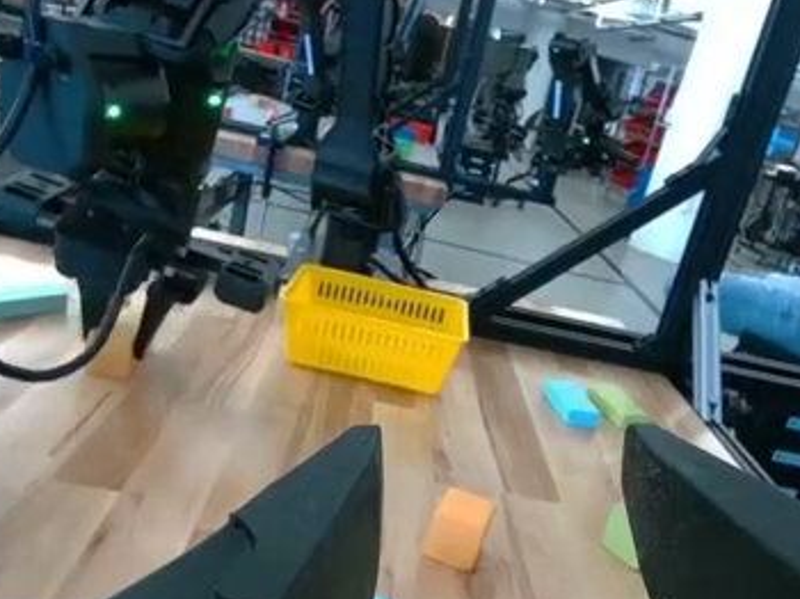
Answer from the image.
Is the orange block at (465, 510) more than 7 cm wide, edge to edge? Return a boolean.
False
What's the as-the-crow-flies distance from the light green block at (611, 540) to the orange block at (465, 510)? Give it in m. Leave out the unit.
0.114
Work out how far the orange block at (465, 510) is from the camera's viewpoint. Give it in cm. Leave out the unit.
40.6
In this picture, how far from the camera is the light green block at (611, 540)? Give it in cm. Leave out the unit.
46.4
